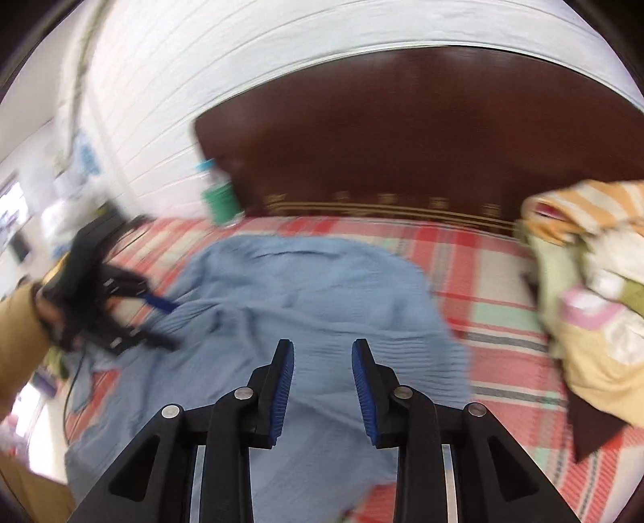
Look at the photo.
A string stretched from pixel column 530, row 213 to pixel column 355, row 326 would measure 193 mm.
The vector from pixel column 420, row 300 to pixel column 240, row 337 has a length of 176 mm.
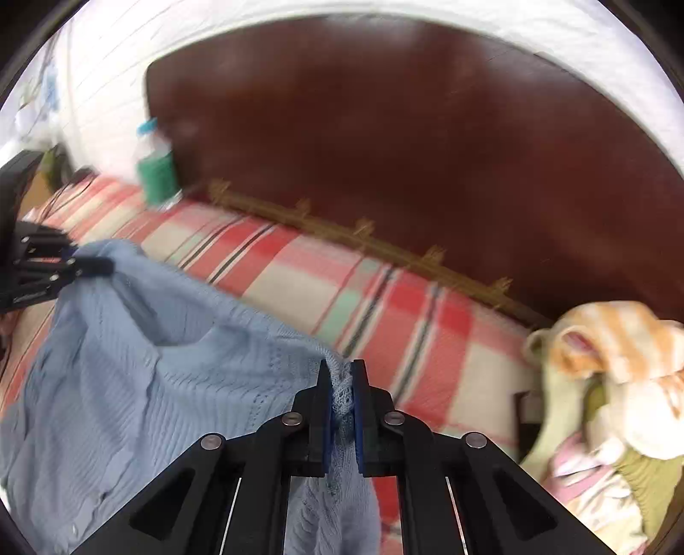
A string stretched from pixel column 520, row 223 to pixel column 453, row 133 would measure 97 mm.
The vector from pixel column 195, row 404 to pixel column 410, row 161 has a length of 246 mm.
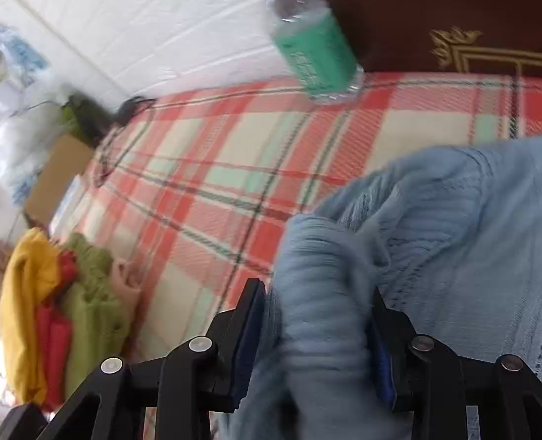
A string stretched from pixel column 342, row 55 to pixel column 233, row 361 would measure 272 mm.
The vector from pixel column 224, row 326 to pixel column 77, row 350 has a length of 265 mm.
